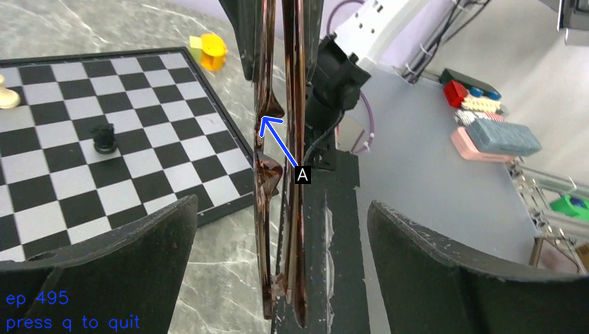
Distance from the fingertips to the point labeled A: 5.0 cm.
